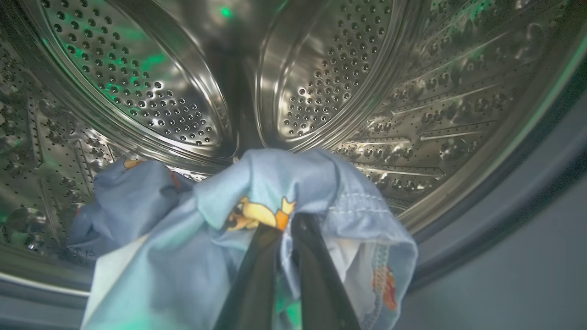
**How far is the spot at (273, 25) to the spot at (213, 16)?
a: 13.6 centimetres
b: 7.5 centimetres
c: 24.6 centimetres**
b

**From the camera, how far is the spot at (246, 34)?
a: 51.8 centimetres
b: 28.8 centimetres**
b

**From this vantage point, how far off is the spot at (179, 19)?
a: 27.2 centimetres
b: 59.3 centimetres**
a

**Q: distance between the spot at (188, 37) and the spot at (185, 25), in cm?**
1.4 centimetres.

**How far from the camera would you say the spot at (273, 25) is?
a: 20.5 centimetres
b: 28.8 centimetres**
b

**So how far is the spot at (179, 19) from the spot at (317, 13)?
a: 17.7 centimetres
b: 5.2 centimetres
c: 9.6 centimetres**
a

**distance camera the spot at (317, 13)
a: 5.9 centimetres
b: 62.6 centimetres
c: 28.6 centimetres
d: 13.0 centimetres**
c

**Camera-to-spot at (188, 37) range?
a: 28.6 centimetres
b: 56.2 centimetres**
a

